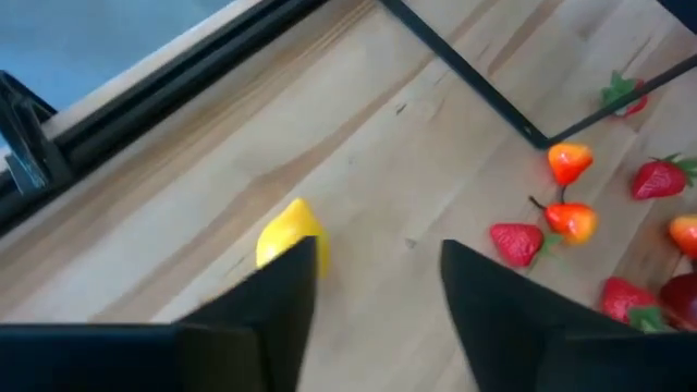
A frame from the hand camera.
### hey which is further back, the yellow lemon at pixel 285,231 or the spot at pixel 426,268
The spot at pixel 426,268.

### Depth of the spot at pixel 540,204 from the viewer?
0.286 m.

### Less than 0.4 m between the lens and the spot at pixel 396,308? Return a boolean.
True

